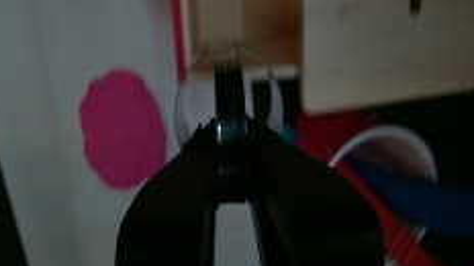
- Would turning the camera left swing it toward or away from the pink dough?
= toward
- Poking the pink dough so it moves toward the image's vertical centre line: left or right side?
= left
